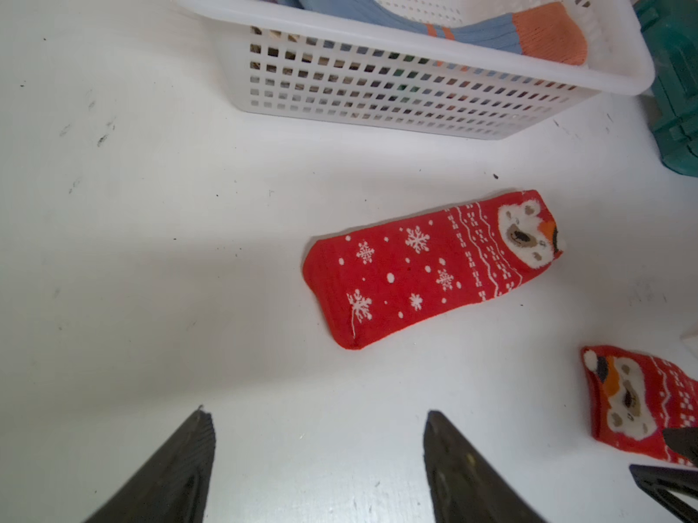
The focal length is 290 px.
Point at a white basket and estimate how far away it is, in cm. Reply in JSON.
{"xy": [306, 64], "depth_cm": 18.6}
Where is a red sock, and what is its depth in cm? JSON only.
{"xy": [388, 275], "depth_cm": 22.9}
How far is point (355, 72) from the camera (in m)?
0.19
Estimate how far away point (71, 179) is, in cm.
20.1
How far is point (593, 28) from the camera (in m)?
0.25
